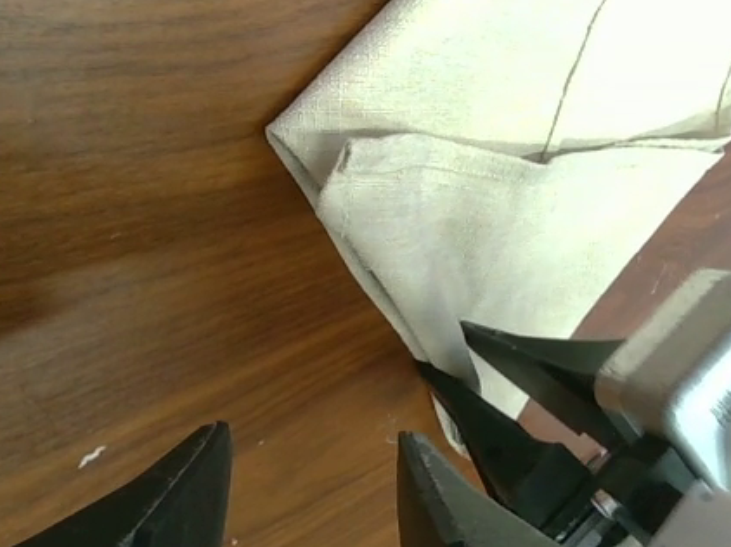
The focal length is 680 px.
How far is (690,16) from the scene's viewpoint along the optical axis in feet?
1.122

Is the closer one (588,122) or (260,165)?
(260,165)

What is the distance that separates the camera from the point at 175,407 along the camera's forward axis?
0.204 m

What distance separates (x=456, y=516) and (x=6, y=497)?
138 mm

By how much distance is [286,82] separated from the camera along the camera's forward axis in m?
0.186

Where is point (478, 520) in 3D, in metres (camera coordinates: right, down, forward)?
(0.016, 0.034, 0.091)

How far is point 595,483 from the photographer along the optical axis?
0.183 m

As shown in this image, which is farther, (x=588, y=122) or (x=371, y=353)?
(x=588, y=122)

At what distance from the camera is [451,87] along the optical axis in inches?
9.04

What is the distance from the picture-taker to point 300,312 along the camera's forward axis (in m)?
0.228

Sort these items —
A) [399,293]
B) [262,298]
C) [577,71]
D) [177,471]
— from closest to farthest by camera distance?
[177,471] < [262,298] < [399,293] < [577,71]

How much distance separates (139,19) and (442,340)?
0.570ft

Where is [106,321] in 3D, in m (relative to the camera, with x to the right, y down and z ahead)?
(-0.068, 0.013, 0.174)

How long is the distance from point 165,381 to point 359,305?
0.080m

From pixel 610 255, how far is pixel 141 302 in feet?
0.880

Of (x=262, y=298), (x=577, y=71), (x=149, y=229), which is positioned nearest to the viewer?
(x=149, y=229)

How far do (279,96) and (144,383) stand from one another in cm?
8.9

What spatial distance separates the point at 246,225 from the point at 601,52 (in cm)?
18.3

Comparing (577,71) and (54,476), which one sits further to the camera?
(577,71)

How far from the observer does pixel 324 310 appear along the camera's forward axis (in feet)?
0.775

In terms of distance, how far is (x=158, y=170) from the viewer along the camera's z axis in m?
0.169

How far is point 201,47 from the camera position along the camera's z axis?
6.47 inches

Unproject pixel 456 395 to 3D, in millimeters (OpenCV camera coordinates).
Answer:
(35, 48, 261)
